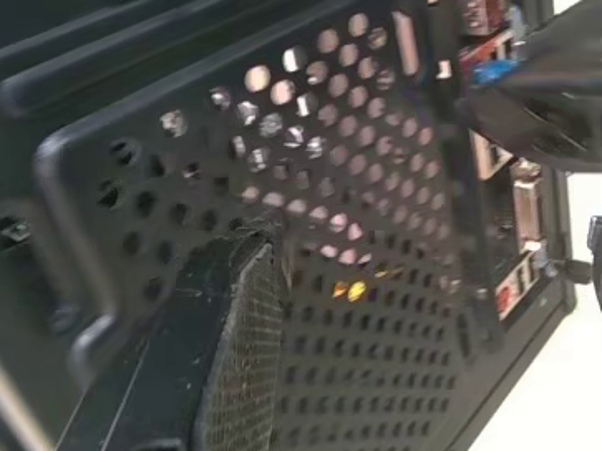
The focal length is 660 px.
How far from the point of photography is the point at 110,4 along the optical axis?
111mm

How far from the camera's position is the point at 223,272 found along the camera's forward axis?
9.5 centimetres

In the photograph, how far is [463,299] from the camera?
20.9 cm

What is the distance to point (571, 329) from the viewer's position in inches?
10.79

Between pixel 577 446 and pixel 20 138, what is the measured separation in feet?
0.689

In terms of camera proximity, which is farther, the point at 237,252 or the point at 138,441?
the point at 237,252

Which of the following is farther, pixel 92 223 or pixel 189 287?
pixel 92 223

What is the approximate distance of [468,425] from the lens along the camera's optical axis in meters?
0.230

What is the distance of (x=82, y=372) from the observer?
0.399ft

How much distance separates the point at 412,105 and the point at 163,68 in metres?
0.070

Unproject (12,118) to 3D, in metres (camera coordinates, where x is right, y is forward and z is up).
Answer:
(-0.044, 0.105, 0.017)

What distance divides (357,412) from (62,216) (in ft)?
0.329

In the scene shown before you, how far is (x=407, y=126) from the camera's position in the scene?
166mm

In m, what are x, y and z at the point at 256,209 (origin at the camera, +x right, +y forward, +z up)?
(-0.009, 0.138, 0.003)

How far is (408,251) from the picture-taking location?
0.590 feet

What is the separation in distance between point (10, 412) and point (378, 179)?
9.1 cm

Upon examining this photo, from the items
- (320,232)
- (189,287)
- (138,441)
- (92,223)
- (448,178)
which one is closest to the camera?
(138,441)

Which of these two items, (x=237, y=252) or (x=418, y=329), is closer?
(x=237, y=252)

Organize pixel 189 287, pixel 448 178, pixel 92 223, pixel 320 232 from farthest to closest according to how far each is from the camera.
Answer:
pixel 448 178
pixel 320 232
pixel 92 223
pixel 189 287

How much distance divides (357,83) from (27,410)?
9.2 centimetres

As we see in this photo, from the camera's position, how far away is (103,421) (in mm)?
67

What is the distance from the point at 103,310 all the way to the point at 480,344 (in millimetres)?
143

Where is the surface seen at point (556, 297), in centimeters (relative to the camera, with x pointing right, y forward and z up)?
(10.7, 26.6, -3.1)
